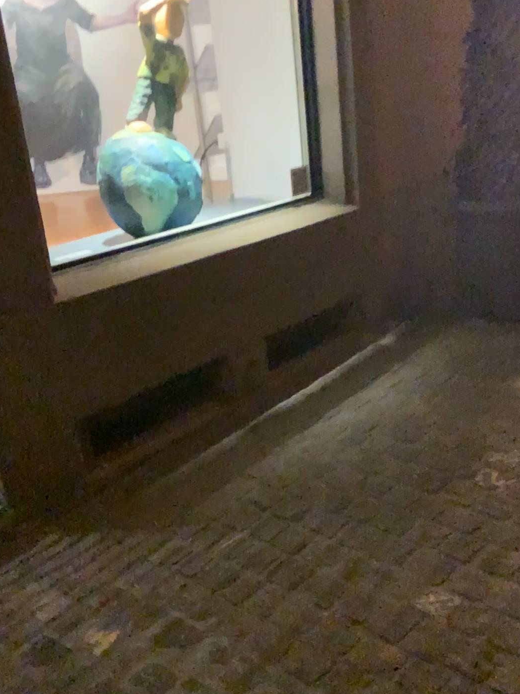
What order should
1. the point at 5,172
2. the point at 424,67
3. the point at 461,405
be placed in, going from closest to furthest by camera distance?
the point at 5,172
the point at 461,405
the point at 424,67

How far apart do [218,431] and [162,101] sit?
135cm

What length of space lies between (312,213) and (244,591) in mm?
1749

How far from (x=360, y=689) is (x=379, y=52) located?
279 centimetres

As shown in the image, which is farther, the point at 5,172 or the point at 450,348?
the point at 450,348

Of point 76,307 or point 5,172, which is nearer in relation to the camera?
point 5,172

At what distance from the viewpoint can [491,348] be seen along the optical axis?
319 cm

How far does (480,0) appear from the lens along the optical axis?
10.4 ft

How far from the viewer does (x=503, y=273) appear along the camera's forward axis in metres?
3.33

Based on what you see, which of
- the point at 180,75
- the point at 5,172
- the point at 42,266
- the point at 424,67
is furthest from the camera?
the point at 424,67

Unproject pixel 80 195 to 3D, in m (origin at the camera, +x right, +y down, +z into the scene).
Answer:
(-0.95, -0.80, 4.15)

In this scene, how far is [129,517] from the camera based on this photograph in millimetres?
2365

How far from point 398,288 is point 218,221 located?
1.02 metres

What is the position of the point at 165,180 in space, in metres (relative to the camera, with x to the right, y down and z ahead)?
(-0.36, -0.63, 2.99)

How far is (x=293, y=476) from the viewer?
8.10 ft

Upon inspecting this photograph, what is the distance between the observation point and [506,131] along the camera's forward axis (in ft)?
10.5

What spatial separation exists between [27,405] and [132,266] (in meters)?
0.58

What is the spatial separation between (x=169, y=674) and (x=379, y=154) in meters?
2.54

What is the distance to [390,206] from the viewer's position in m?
3.63

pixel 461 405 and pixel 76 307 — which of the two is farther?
pixel 461 405

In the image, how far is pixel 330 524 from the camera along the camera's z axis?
2211 millimetres

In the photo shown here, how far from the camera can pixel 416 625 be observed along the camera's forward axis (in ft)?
5.94

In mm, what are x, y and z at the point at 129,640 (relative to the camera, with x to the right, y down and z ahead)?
(-310, 695, 1863)
